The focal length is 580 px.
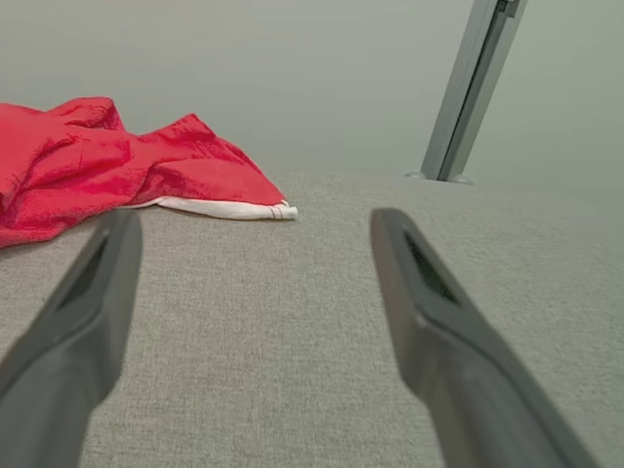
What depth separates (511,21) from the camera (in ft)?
2.34

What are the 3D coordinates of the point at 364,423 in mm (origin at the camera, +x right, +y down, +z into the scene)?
(21, 78, 261)

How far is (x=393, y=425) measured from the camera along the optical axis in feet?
0.86

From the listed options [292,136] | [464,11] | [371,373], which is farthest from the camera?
[292,136]

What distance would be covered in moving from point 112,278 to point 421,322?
4.5 cm

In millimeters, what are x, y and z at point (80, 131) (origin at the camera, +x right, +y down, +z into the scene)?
(-166, -72, 398)

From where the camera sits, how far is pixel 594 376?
313mm

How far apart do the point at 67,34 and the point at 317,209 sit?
0.44 m

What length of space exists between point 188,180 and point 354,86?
417mm

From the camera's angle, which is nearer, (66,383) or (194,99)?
(66,383)

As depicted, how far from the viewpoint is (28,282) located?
11.51 inches

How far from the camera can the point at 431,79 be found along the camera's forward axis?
2.403 feet

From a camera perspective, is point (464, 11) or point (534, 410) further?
point (464, 11)

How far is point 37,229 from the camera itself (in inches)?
12.38

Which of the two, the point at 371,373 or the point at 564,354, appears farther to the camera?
the point at 564,354

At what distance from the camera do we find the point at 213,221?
1.210 ft

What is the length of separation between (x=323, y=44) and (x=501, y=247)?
1.264 ft

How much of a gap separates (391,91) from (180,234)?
0.46 meters

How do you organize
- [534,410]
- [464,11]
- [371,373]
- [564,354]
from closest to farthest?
[534,410] < [371,373] < [564,354] < [464,11]

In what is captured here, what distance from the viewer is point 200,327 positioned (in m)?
0.29

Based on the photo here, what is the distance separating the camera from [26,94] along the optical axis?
688mm

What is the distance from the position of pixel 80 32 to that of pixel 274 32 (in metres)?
0.23

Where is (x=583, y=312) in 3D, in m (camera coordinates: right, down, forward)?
(0.156, 0.044, 0.360)
